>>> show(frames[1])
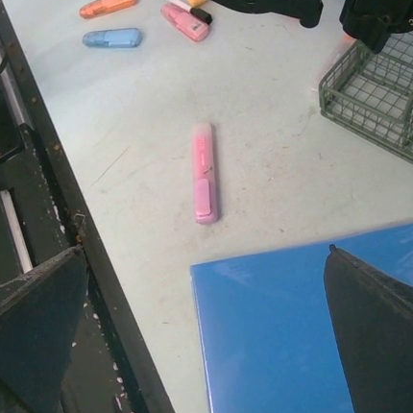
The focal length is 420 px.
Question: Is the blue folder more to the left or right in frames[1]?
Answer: right

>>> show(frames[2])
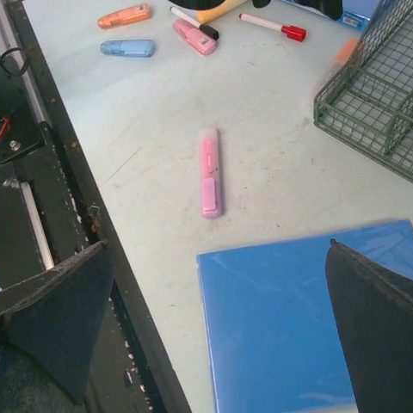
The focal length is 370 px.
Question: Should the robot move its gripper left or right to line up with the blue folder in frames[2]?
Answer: right

